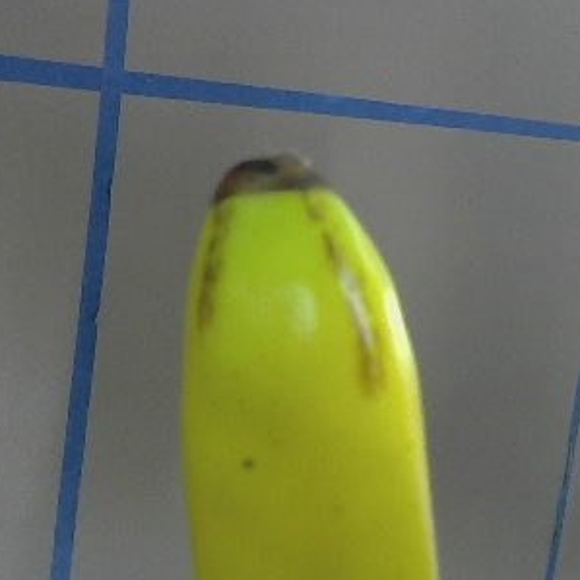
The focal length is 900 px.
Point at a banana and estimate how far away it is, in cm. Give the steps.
Pixel: (307, 480)
Endpoints: (184, 423), (419, 401)
Apparent size = √((419 − 184)² + (423 − 401)²) = 236 px
Physical size ≈ 3.5 cm
Depth = focal length × physical size / apparent size = 900 × 3.5 / 236 = 13.3 cm
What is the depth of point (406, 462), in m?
0.130
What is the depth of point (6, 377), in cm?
37.1
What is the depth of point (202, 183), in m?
0.414
